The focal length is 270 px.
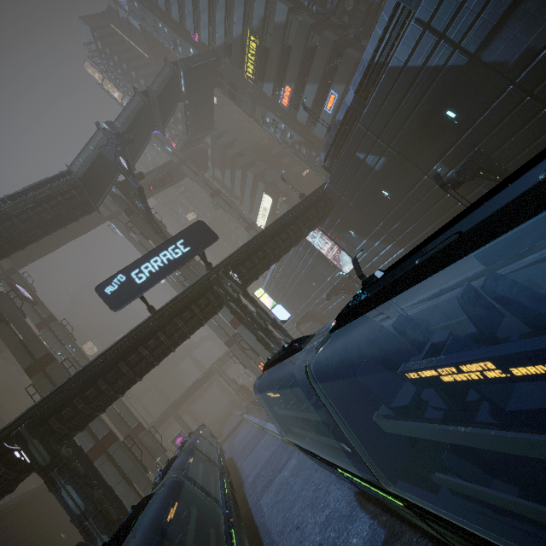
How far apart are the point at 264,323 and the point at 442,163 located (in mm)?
16290

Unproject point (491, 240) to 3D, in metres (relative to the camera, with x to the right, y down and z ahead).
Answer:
(1.85, -0.28, 2.31)

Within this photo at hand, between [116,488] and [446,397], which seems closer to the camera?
[446,397]

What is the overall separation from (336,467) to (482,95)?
1862 centimetres

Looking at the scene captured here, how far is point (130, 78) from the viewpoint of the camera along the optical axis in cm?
6094

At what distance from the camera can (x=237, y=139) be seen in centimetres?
5422

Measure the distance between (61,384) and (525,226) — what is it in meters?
19.3

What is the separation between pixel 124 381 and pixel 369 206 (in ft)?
72.9

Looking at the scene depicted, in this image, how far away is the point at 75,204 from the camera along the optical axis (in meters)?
26.2

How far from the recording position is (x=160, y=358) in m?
18.3

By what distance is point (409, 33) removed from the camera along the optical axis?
14562 millimetres

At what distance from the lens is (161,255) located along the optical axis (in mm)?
17188

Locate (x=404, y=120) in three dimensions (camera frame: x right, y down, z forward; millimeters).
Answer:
(8344, -9640, 17281)

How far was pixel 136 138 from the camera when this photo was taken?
107ft

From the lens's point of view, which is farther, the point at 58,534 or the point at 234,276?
the point at 58,534

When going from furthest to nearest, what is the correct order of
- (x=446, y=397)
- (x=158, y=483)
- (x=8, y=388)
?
(x=8, y=388) > (x=158, y=483) > (x=446, y=397)

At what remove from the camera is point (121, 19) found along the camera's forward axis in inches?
2219

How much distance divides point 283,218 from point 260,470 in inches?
837

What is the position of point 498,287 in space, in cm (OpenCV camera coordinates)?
(284, 19, 344)

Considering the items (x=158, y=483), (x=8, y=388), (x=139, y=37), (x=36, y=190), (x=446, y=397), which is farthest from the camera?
(x=8, y=388)

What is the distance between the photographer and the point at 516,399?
2639 millimetres

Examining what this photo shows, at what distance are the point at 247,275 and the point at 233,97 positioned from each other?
34.9m

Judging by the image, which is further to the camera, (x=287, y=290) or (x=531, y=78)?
(x=287, y=290)
